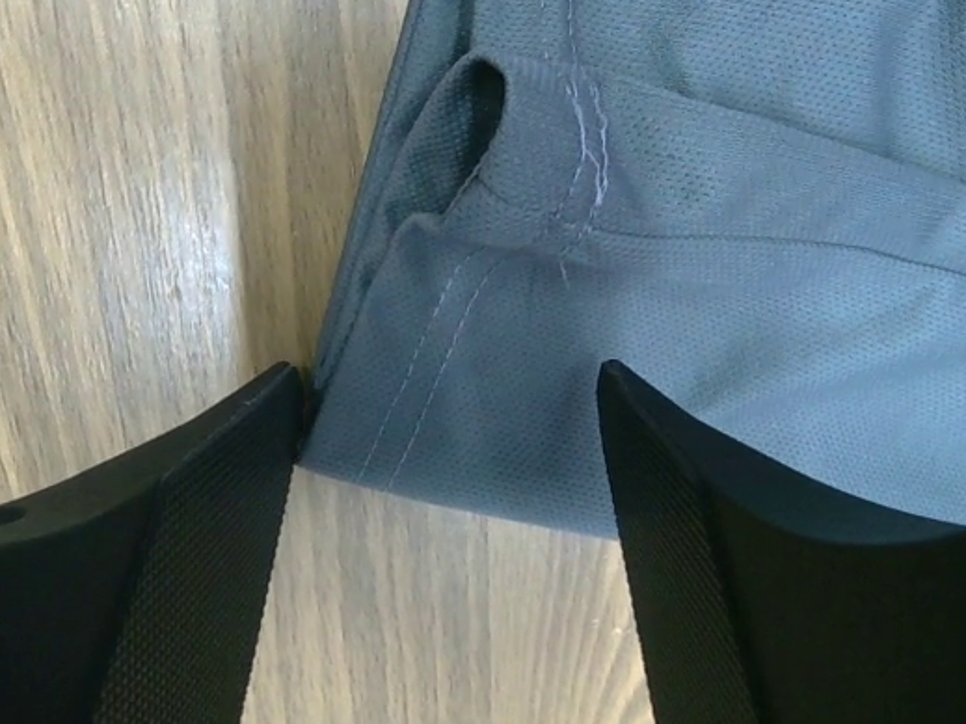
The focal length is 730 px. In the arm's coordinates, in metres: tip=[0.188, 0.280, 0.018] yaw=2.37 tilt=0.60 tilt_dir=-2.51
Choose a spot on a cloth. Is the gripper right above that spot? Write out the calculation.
Cloth: pixel (723, 118)
Spot straight below the gripper: (444, 377)
Gap right in the picture ≈ 0.050 m
Gap up in the picture ≈ 0.052 m
Picture right, in the arm's axes = (cos(yaw), sin(yaw)) = (cos(2.37), sin(2.37)) = (-0.717, 0.697)
Picture up, in the arm's axes = (-sin(yaw), cos(yaw)) = (-0.697, -0.717)
Move = gap right · picture right + gap up · picture up = 0.050 · (-0.717, 0.697) + 0.052 · (-0.697, -0.717) = (-0.072, -0.002) m
Target = tip + move = (0.188, 0.280) + (-0.072, -0.002) = (0.116, 0.278) m
Length of the move = √((-0.072)² + (-0.002)²) = 0.072 m
Lined up (within 0.02 m)? 0.072 ≥ 0.02, so no
